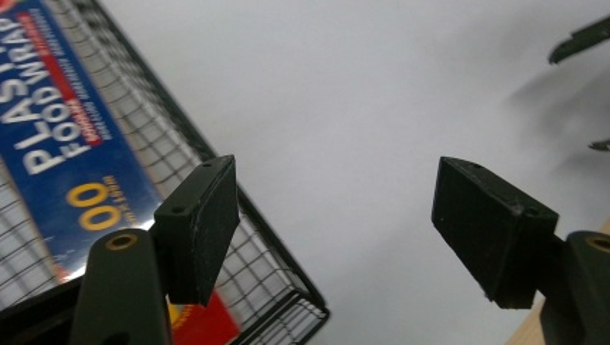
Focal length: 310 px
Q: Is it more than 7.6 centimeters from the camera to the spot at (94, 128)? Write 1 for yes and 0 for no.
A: 1
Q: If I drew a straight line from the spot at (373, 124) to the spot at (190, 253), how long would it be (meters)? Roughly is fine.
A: 0.20 meters
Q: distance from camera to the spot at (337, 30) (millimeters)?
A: 263 millimeters
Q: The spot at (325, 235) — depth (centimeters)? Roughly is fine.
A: 22 centimeters
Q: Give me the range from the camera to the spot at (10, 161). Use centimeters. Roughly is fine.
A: 14 centimeters
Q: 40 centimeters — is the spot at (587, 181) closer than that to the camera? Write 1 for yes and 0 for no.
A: 1
